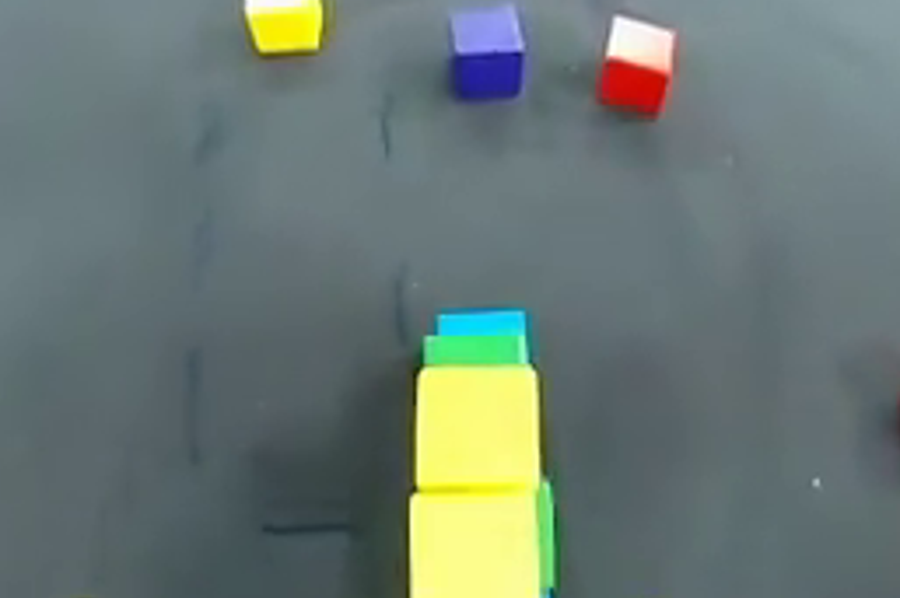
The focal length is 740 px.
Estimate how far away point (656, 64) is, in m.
0.287
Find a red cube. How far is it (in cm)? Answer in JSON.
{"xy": [635, 64], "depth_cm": 28.9}
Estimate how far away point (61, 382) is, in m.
0.299
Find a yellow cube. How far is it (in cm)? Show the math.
Position in the image: (474, 543)
Endpoints: (412, 560), (538, 555)
Span in pixels = sqrt((538 - 412)^2 + (560 - 555)^2) = 126 px
True span: about 3.0 cm
Distance from the camera = focal length * true span / span in pixels = 740 * 3.0 / 126 = 17.6 cm
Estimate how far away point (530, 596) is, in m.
0.164
